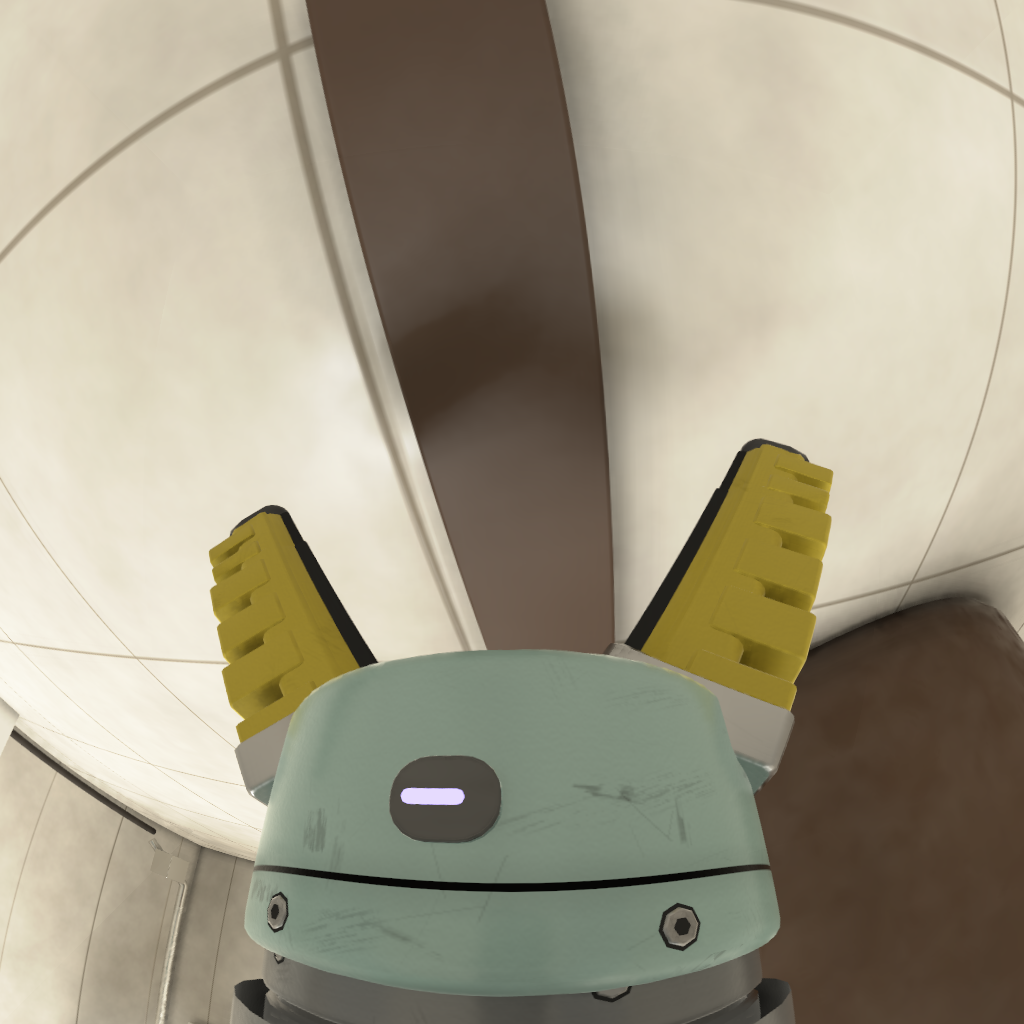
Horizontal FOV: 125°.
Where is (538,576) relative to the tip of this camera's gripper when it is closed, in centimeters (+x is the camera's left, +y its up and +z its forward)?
(-1.0, -2.3, 6.3)

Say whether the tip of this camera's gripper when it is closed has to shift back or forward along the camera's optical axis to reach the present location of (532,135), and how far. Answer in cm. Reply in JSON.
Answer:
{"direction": "back", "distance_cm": 2.9}

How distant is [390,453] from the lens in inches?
7.15

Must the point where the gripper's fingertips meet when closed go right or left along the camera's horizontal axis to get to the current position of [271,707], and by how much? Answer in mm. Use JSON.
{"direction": "left", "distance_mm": 37}

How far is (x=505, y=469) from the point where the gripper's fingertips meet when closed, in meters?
0.036

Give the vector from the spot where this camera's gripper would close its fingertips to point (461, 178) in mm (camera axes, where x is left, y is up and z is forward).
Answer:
(13, 86, -22)

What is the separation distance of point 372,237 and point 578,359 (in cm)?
6.7

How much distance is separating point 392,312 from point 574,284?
5.0 cm

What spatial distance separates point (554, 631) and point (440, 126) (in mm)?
191

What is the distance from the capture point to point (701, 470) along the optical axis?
18.6 cm

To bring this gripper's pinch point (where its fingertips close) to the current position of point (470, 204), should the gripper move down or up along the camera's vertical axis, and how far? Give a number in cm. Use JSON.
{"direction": "up", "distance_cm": 8.0}

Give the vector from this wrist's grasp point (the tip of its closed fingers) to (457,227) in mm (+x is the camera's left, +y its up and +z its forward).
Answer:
(14, 75, -13)

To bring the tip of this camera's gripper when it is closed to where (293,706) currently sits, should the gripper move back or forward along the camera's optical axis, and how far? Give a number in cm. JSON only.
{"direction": "back", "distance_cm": 5.6}

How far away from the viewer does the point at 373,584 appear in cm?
22.8

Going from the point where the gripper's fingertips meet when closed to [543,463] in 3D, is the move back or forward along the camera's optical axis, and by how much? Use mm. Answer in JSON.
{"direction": "forward", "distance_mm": 31}

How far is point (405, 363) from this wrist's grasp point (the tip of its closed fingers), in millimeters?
55

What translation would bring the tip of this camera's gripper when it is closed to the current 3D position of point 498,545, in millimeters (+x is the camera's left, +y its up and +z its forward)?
(5, -10, 53)

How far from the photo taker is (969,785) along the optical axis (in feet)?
0.454

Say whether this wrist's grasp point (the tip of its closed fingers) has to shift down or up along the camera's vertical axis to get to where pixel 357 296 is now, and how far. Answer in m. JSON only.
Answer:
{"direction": "up", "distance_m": 0.075}

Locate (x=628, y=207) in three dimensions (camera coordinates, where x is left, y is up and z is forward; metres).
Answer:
(-0.037, 0.097, 0.124)
